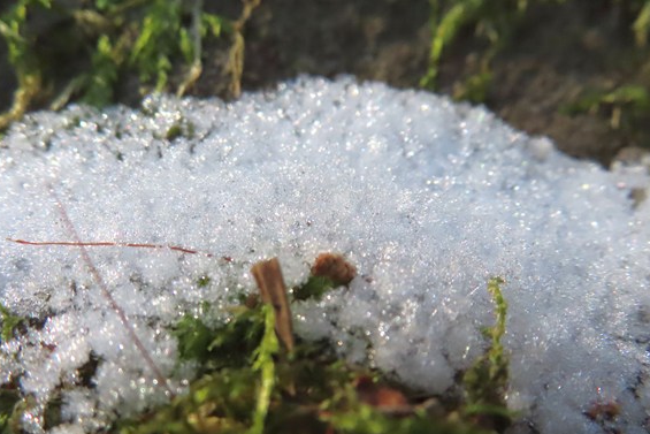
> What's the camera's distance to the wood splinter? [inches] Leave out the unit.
4.8
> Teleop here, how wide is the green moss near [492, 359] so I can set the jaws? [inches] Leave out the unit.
0.2
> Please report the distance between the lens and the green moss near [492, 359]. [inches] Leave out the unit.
4.7
